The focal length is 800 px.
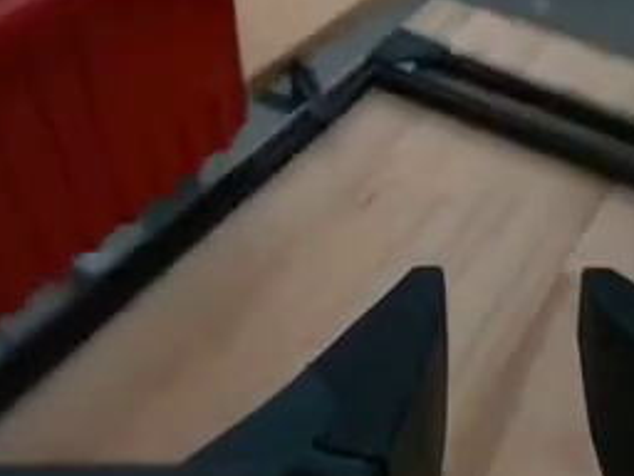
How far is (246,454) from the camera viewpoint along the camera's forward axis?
64 mm

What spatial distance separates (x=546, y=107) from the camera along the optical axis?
2.409ft

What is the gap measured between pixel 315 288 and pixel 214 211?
11.0 cm

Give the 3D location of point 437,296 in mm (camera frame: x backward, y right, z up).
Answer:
(-97, 15, -7)

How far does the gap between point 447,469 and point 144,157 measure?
0.29 meters

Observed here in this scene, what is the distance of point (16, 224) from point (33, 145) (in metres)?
0.05

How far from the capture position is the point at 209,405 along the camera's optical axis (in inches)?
21.64

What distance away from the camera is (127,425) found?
544 mm

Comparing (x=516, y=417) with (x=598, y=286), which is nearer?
(x=598, y=286)

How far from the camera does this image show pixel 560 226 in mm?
641

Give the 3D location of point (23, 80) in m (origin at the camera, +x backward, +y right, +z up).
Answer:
(-0.462, -0.156, 0.086)

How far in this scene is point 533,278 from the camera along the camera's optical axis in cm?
60.5

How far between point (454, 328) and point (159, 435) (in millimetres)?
207

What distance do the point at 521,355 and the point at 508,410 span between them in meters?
0.04

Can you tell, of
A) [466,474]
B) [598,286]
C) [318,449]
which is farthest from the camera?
[466,474]

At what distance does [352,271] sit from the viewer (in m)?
0.62

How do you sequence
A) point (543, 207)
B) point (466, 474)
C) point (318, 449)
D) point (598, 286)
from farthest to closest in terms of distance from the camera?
point (543, 207) > point (466, 474) > point (598, 286) > point (318, 449)

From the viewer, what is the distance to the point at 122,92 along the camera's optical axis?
0.53 meters

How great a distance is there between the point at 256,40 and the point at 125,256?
265 millimetres

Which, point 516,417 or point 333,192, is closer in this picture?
point 516,417

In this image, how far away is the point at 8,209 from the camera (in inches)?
19.62

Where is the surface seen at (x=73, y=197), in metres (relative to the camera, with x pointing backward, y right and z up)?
(-0.535, -0.149, 0.027)
